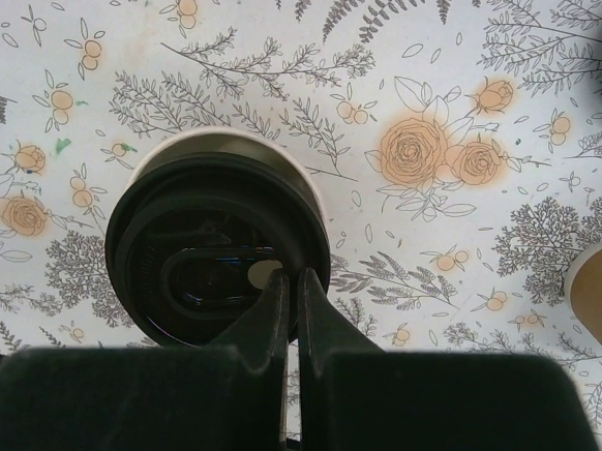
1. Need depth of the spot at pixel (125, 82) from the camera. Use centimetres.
Roughly 23.8 cm.
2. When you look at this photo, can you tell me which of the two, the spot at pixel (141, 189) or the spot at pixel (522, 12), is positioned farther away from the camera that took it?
The spot at pixel (522, 12).
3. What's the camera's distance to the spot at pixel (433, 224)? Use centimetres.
Roughly 26.0 cm.
